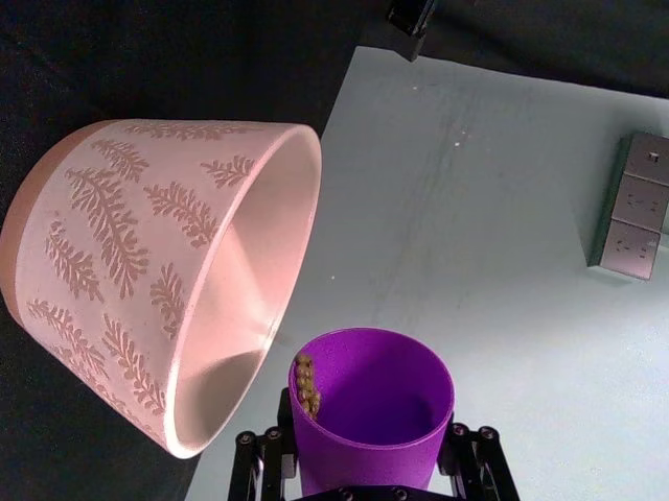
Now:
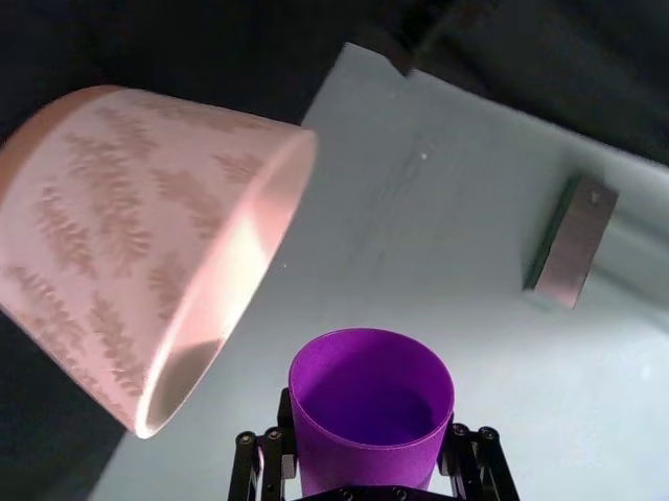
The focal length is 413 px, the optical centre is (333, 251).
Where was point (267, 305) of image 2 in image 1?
[320, 319]
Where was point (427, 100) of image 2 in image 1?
[450, 88]
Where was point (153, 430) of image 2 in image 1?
[192, 450]
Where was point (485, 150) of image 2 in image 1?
[521, 127]
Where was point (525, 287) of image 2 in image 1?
[589, 264]
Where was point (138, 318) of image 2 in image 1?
[147, 336]
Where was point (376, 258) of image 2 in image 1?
[423, 256]
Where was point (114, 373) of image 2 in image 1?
[136, 393]
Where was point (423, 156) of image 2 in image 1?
[457, 144]
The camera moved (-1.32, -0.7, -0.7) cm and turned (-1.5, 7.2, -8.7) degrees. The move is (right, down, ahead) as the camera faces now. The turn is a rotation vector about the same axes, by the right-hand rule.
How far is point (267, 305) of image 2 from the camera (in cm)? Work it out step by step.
Match in image 1: (320, 319)
Lens distortion: small
With the camera's turn undone = (320, 319) rotated by (1.5, -7.2, 8.7) degrees = (258, 302)
Parallax in x = 258 − 267 = -9 px, too small to triangulate
Depth by eye ≈ 76.2 cm
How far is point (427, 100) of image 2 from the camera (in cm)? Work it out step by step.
Match in image 1: (450, 88)
Lens distortion: small
With the camera's turn undone = (450, 88) rotated by (1.5, -7.2, 8.7) degrees = (420, 96)
Parallax in x = 420 − 427 = -7 px, too small to triangulate
Depth by eye ≈ 83.6 cm
